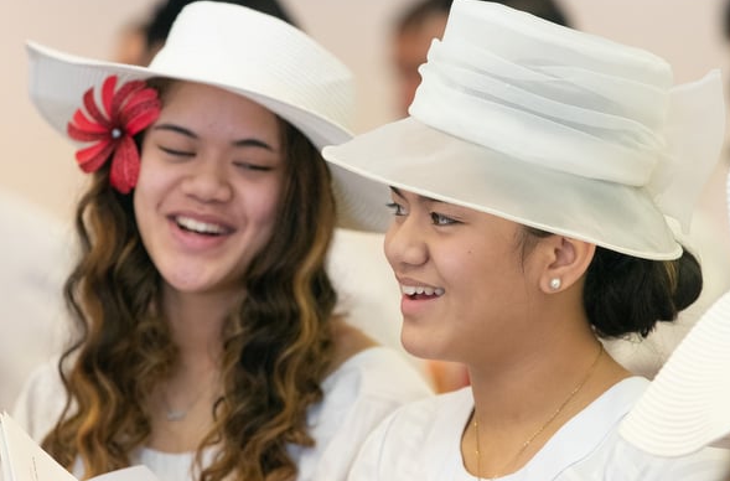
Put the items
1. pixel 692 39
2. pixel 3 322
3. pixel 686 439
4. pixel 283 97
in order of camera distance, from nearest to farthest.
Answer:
pixel 686 439, pixel 283 97, pixel 3 322, pixel 692 39

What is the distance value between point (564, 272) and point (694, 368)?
0.76 meters

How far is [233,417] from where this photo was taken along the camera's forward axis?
160 inches

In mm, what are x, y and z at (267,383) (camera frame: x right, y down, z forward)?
(-156, 227, 4113)

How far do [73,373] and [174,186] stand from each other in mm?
427

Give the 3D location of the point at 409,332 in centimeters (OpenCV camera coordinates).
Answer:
(6, 12, 328)

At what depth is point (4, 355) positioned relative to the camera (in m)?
5.57

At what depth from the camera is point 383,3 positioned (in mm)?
8026

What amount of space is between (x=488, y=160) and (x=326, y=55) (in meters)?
1.04

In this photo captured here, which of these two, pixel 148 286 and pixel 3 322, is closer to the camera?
pixel 148 286

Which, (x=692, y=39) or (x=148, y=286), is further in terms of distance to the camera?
(x=692, y=39)

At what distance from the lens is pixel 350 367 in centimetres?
416

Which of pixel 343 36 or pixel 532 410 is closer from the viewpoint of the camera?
pixel 532 410

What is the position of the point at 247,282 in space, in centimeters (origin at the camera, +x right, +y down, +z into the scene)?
(-19, 7, 421)

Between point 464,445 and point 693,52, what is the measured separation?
13.5 ft

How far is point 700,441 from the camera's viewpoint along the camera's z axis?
2.30 m

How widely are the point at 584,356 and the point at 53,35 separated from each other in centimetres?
526

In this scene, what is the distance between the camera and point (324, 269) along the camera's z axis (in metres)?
4.26

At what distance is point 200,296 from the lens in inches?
170

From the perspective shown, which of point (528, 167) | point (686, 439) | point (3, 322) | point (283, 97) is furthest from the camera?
point (3, 322)

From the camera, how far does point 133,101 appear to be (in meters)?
4.20

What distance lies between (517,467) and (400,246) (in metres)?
0.31

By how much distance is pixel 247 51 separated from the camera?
4.04m
